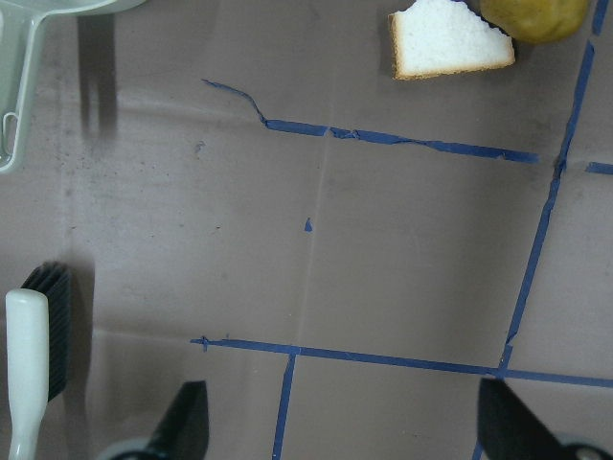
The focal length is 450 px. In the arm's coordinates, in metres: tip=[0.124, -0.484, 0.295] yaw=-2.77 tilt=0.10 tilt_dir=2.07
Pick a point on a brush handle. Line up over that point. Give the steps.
Brush handle: pixel (26, 306)
Where the gripper would land: (316, 226)
Gap right in the image ≈ -0.272 m
Gap up in the image ≈ -0.057 m
Image right, in the arm's axes = (cos(yaw), sin(yaw)) = (cos(-2.77), sin(-2.77)) = (-0.932, -0.363)
Image up, in the arm's axes = (-sin(yaw), cos(yaw)) = (0.363, -0.932)
Move = gap right × image right + gap up × image up = -0.272 × (-0.932, -0.363) + (-0.057) × (0.363, -0.932) = (0.233, 0.152) m
New position = tip + move = (0.124, -0.484) + (0.233, 0.152) = (0.357, -0.332) m
Length of the move = √(0.233² + 0.152²) = 0.278 m
Already lined up (within 0.02 m)? 0.278 ≥ 0.02, so no
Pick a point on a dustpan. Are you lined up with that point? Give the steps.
Dustpan: pixel (22, 16)
Where the gripper would land: (316, 226)
Gap right in the image ≈ -0.231 m
Gap up in the image ≈ 0.189 m
Image right, in the arm's axes = (cos(yaw), sin(yaw)) = (cos(-2.77), sin(-2.77)) = (-0.932, -0.363)
Image up, in the arm's axes = (-sin(yaw), cos(yaw)) = (0.363, -0.932)
Move = gap right × image right + gap up × image up = -0.231 × (-0.932, -0.363) + 0.189 × (0.363, -0.932) = (0.284, -0.092) m
New position = tip + move = (0.124, -0.484) + (0.284, -0.092) = (0.408, -0.576) m
Length of the move = √(0.284² + (-0.092)²) = 0.299 m
Lined up (within 0.02 m)? 0.299 ≥ 0.02, so no
